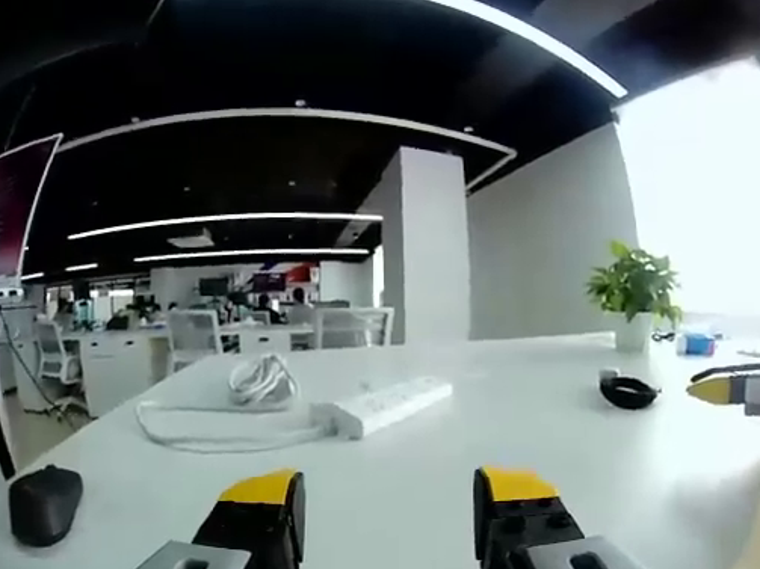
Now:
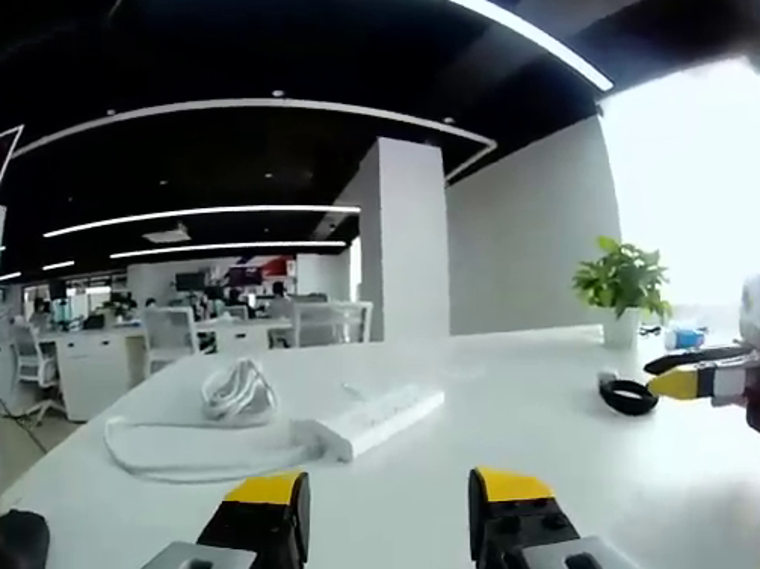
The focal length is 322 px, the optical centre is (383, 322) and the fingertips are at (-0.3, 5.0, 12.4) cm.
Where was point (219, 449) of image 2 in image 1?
[244, 427]
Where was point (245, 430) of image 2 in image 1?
[267, 414]
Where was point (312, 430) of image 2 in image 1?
[328, 413]
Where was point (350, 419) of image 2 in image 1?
[363, 403]
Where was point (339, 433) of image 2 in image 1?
[352, 414]
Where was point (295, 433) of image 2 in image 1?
[314, 415]
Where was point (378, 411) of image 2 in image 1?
[387, 398]
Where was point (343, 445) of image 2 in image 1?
[355, 426]
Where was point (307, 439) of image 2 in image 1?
[324, 421]
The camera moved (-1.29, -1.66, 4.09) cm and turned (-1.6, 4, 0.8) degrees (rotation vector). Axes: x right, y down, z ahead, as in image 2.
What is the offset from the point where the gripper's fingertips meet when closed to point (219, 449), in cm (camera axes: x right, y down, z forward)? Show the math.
Same point in image 1: (244, 427)
Lens distortion: too large to triangulate
Depth by eye ≈ 28.1 cm
Right of the camera ≈ -16.9 cm
Down from the camera ≈ 13.1 cm
From the fingertips = (right, down, depth) − fingertips = (-16.9, 13.1, 28.1) − (-0.3, 5.0, 12.4) = (-16.6, 8.1, 15.7) cm
Between the fingers? no
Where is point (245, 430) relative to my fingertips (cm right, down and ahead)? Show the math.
Same point in image 1: (267, 414)
Lens distortion: too large to triangulate
Depth by eye ≈ 33.0 cm
Right of the camera ≈ -15.9 cm
Down from the camera ≈ 12.5 cm
From the fingertips = (right, down, depth) − fingertips = (-15.9, 12.5, 33.0) − (-0.3, 5.0, 12.4) = (-15.6, 7.5, 20.6) cm
Between the fingers? no
